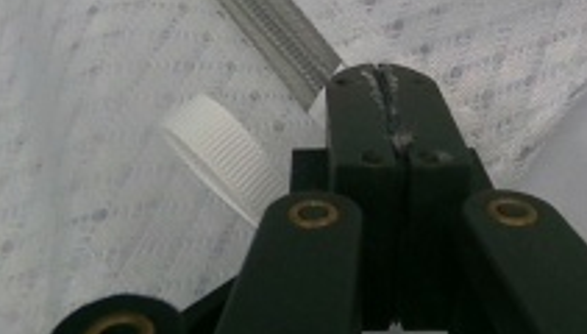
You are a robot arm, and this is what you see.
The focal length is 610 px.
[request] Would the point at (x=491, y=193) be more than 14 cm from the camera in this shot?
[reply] No
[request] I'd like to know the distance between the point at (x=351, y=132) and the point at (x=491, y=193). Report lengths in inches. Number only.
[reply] 0.8
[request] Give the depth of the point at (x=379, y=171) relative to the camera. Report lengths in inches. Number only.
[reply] 2.9
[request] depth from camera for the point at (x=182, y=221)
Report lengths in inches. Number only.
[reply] 4.0
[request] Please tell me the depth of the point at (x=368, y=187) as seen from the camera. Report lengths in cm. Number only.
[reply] 7.5
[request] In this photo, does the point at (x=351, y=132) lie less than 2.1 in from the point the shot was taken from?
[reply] No
